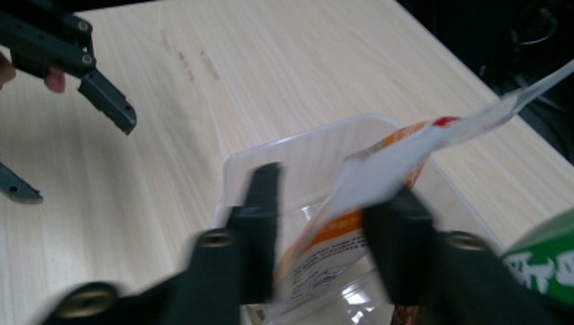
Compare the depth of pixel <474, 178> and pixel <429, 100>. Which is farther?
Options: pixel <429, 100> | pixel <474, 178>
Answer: pixel <429, 100>
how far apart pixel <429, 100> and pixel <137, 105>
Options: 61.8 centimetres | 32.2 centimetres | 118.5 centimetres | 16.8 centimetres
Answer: 32.2 centimetres
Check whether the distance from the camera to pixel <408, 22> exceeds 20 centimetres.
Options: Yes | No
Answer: Yes
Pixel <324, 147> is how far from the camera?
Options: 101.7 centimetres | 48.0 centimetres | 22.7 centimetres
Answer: 22.7 centimetres
